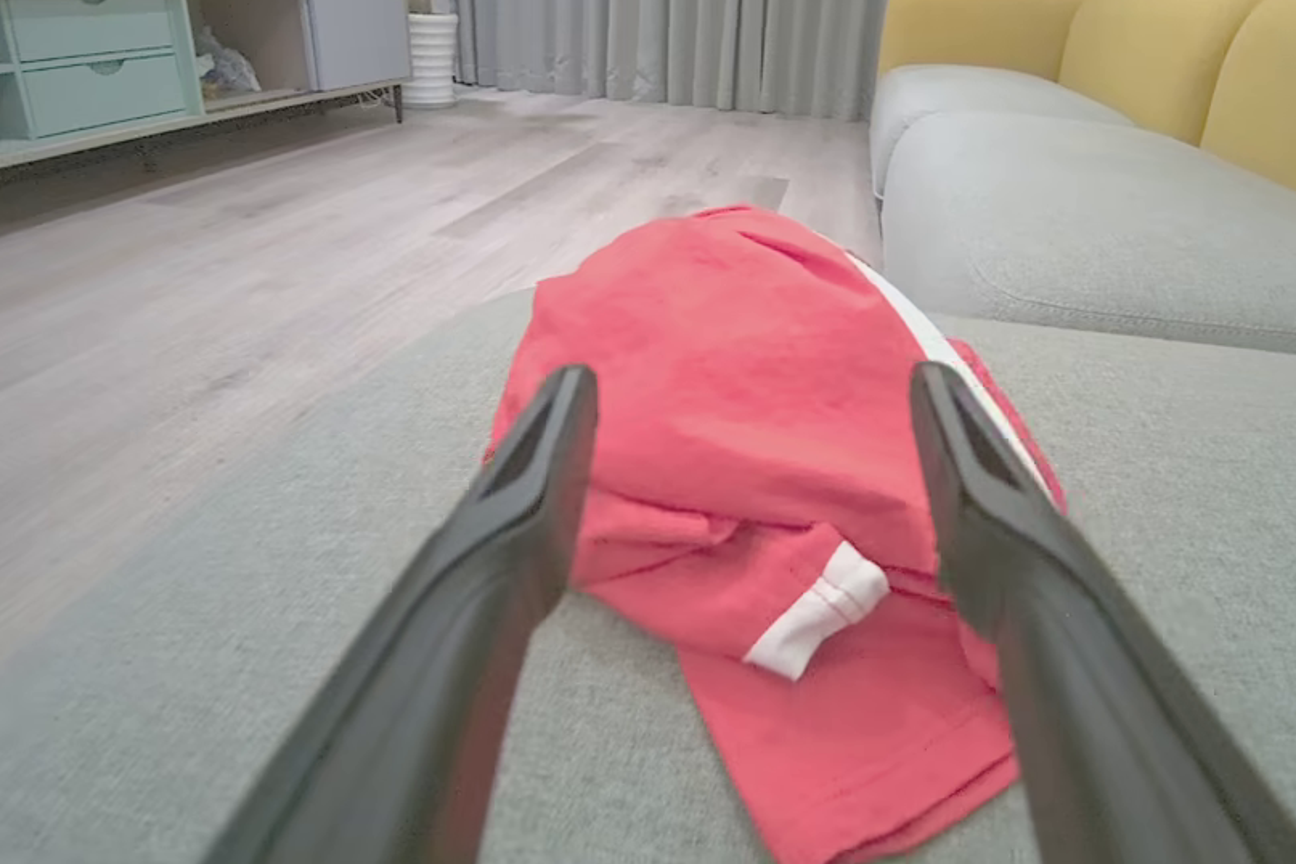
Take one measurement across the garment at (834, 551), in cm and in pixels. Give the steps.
True span ≈ 22.2 cm
Edges: (613, 241), (1004, 789)
Apparent span = sqrt((1004 - 613)^2 + (789 - 241)^2) = 673 px
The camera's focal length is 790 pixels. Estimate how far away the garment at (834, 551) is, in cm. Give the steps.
Depth = focal length * true span / apparent span = 790 * 22.2 / 673 = 26.1 cm
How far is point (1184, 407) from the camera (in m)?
0.38
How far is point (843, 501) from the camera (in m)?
0.23
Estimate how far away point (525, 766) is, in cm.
20.2
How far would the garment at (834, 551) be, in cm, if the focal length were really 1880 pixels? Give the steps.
Depth = focal length * true span / apparent span = 1880 * 22.2 / 673 = 62.0 cm
